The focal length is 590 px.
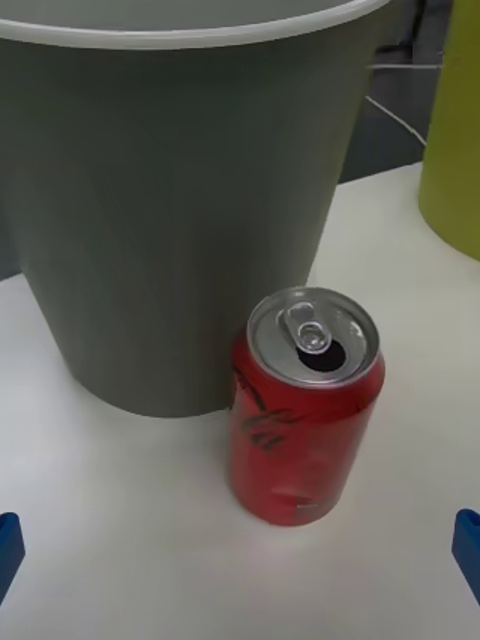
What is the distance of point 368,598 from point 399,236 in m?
0.295

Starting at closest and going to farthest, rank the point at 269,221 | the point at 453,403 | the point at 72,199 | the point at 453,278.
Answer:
the point at 72,199 < the point at 269,221 < the point at 453,403 < the point at 453,278

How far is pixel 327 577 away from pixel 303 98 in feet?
0.733

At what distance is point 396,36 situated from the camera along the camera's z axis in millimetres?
2490

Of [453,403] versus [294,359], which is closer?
[294,359]

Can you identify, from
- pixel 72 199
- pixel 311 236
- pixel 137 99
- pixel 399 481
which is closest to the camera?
pixel 137 99

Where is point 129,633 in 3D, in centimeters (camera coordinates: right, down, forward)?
(-5.2, 14.8, 26.9)

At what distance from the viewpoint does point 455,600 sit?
284mm

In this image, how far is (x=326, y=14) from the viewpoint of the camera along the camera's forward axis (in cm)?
19.4

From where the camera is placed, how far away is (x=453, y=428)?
35.6cm

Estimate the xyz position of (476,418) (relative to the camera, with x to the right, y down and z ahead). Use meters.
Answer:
(0.147, 0.061, 0.362)

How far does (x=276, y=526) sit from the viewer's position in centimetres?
30.8

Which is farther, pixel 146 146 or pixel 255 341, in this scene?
pixel 255 341

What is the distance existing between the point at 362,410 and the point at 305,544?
0.107 meters

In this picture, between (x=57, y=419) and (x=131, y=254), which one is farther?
(x=57, y=419)

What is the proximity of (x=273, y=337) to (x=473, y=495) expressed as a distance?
17.1 centimetres

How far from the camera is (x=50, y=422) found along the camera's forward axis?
0.349 meters

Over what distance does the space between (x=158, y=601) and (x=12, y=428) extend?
137 mm

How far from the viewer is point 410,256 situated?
46.8 centimetres

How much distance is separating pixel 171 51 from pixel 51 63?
3.7 cm

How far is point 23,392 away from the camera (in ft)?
1.192

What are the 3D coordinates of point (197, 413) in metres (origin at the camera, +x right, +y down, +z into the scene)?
(-0.026, 0.057, 0.355)

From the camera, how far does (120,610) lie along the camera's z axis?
0.276 m
